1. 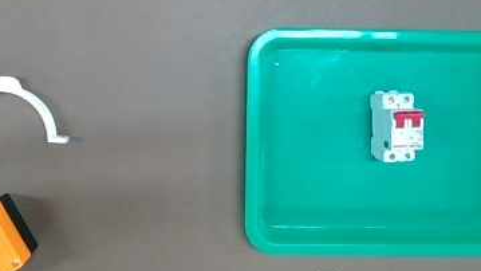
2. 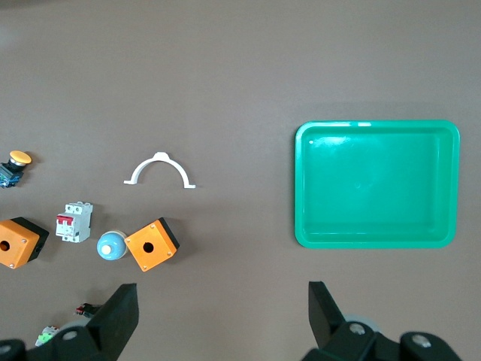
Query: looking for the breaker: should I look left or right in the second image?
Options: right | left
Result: left
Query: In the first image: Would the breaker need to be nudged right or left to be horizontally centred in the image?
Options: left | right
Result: left
